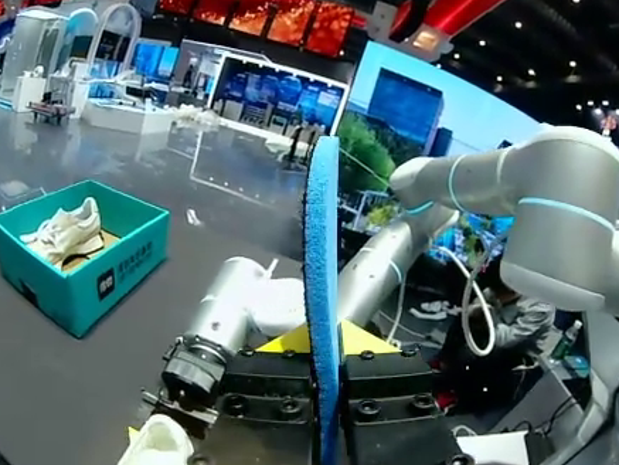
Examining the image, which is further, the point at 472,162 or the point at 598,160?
the point at 472,162

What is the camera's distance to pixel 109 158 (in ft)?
10.529

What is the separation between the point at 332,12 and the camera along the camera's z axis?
527.7cm

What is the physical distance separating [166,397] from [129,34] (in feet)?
19.882

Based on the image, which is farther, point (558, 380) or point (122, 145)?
point (122, 145)

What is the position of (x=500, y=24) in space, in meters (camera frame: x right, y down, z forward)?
(3.781, -4.207, 4.059)

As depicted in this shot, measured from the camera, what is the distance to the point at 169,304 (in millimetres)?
608

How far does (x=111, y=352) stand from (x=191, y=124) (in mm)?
6182

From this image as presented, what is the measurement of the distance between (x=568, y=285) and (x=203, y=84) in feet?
22.896

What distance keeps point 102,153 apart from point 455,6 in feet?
20.102

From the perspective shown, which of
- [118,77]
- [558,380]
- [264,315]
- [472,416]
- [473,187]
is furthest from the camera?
[118,77]

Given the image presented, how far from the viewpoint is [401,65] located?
1861 mm

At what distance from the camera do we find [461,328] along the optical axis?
4.967 feet

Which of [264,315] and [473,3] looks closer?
[264,315]

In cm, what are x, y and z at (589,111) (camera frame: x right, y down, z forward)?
(642.4, -273.0, 419.4)

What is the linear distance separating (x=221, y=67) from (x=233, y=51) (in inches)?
16.92

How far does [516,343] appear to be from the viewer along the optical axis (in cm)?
112.9

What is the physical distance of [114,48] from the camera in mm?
3882

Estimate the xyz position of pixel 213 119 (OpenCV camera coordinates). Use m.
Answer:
(-2.147, -2.398, 5.983)

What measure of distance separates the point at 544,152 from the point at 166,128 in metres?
5.738

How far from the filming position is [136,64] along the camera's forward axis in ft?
16.576

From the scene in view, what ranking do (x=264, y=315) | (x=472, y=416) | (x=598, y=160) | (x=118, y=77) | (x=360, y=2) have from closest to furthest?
1. (x=598, y=160)
2. (x=264, y=315)
3. (x=472, y=416)
4. (x=118, y=77)
5. (x=360, y=2)

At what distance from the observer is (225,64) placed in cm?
580.0
